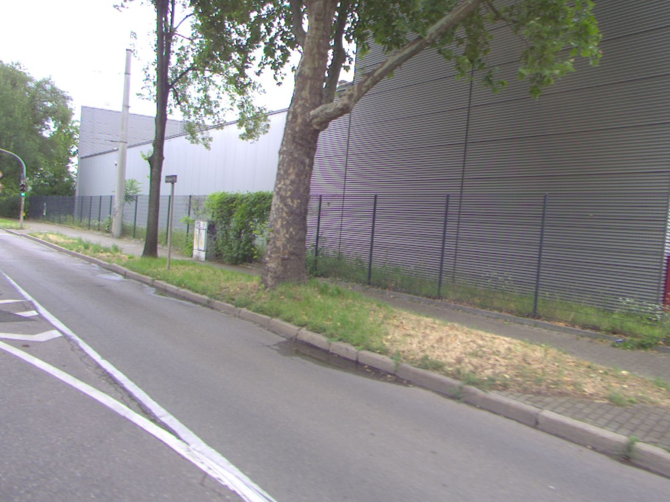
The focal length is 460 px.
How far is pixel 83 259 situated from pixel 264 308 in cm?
1252

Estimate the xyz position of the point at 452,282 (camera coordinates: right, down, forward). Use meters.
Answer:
(3.35, 0.88, 12.85)

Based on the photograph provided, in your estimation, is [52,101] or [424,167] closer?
[424,167]

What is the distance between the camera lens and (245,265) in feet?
58.9

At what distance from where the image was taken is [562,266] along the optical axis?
11.6 meters

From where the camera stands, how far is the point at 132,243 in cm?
2729

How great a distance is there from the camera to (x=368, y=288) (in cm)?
1281

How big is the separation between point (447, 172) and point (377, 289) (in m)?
4.70

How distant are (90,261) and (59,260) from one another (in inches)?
40.3

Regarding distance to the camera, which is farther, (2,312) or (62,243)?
(62,243)

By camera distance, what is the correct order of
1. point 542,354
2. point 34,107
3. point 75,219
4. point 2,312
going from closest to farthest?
point 542,354 < point 2,312 < point 75,219 < point 34,107

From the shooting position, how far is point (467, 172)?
14069 millimetres

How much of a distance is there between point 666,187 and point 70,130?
221 ft

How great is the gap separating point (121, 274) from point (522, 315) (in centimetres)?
1159

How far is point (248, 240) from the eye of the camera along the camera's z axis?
18.0 m

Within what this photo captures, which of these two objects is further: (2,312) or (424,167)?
(424,167)

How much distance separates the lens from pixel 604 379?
5.53 m

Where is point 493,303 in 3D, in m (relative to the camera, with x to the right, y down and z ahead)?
(3.69, 1.17, 10.42)

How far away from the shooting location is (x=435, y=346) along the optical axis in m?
6.37

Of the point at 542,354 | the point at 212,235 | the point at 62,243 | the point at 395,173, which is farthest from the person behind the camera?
the point at 62,243

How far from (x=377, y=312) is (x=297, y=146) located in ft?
11.4

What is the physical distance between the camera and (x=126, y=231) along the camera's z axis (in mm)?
29929

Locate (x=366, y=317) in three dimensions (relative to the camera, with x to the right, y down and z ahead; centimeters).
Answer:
(54, 109, 771)
